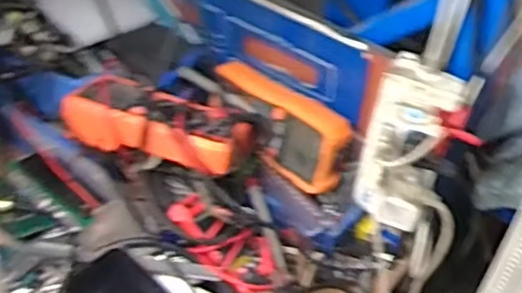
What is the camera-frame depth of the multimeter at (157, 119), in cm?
70.1
